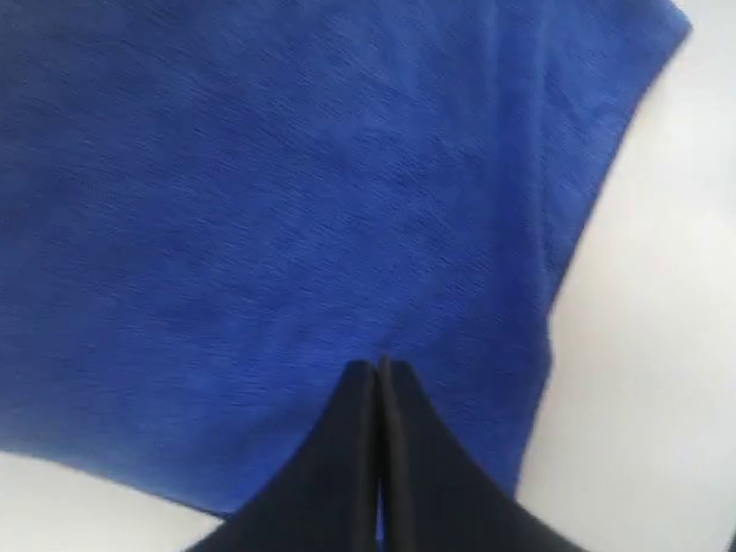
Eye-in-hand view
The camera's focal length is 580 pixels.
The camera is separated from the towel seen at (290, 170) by 231 millimeters.
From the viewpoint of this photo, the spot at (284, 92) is 232 millimeters away.
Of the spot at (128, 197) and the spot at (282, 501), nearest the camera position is the spot at (282, 501).
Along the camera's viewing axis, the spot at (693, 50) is 332 millimeters out.
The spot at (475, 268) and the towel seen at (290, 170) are 94 millimeters apart.
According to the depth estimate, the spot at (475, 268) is 262 millimeters from the camera.
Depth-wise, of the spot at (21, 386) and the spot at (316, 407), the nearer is the spot at (21, 386).
